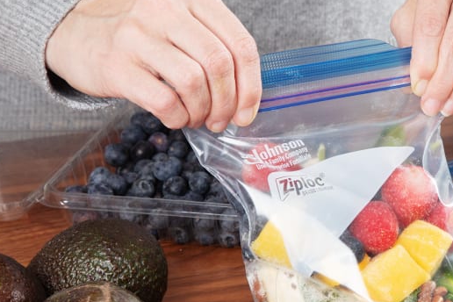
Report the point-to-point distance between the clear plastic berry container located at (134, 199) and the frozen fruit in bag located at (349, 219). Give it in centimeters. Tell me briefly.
Around 18.1 centimetres.
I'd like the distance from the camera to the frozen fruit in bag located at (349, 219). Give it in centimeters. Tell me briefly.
I'd estimate 75.0 centimetres.
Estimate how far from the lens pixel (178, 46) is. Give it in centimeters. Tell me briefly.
I'd say 74.2 centimetres.
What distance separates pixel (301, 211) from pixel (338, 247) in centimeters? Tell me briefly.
Estimated: 3.1 centimetres.
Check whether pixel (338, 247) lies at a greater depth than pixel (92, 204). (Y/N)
N
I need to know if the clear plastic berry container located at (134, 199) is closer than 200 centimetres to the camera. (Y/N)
Y
